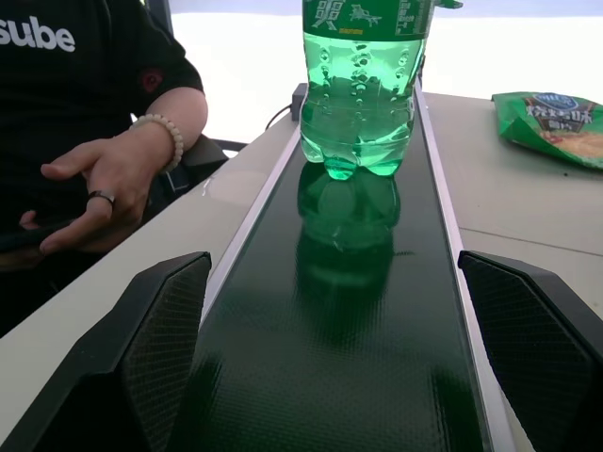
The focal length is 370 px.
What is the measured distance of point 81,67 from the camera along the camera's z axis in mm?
501

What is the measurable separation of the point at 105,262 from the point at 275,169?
0.431ft

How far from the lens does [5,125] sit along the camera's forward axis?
46.8 centimetres

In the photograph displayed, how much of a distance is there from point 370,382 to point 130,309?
0.205 feet

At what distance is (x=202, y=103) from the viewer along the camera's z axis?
0.60 meters

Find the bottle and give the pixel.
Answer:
(359,88)

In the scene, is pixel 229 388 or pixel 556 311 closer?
pixel 556 311

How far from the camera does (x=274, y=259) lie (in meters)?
0.14

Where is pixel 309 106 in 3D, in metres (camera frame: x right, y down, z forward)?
(0.005, -0.068, 0.208)

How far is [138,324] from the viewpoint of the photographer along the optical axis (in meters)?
0.06

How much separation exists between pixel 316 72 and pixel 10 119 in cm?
47.3

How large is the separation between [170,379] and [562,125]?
0.45m

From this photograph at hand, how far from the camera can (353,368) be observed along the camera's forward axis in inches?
3.90

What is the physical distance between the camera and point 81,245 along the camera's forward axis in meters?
0.38

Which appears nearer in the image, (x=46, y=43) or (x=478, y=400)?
(x=478, y=400)

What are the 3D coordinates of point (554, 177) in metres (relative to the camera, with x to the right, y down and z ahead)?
(0.240, -0.047, 0.348)

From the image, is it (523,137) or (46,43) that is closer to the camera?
(523,137)

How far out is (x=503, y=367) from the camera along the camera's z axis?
8.1cm
